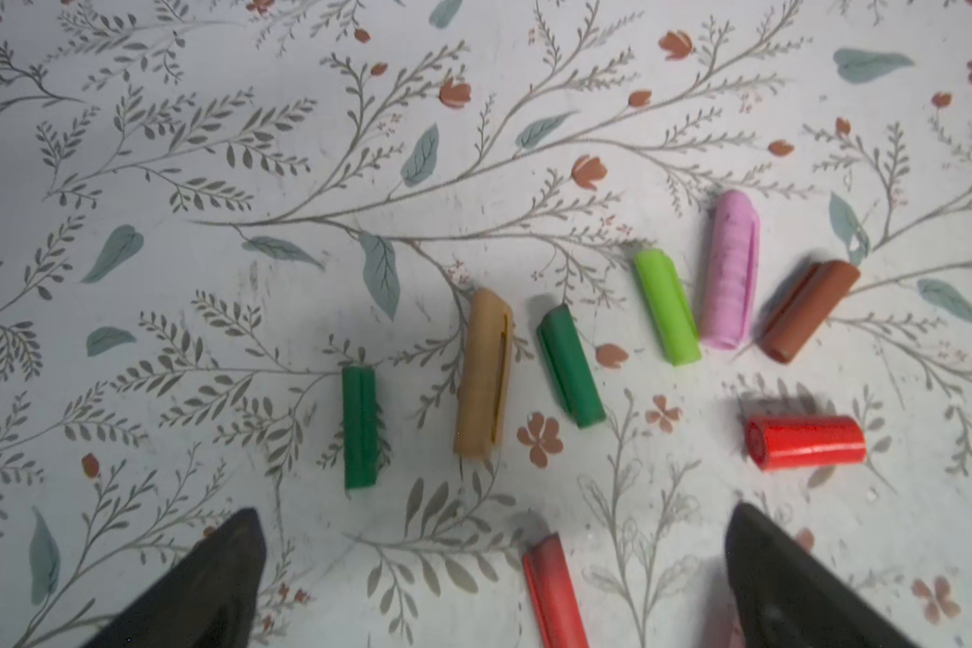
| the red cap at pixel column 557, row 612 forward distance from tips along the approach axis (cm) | 2.4 |
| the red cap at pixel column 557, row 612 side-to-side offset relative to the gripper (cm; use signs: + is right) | 2.2 |
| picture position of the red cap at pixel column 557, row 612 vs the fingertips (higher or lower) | lower |
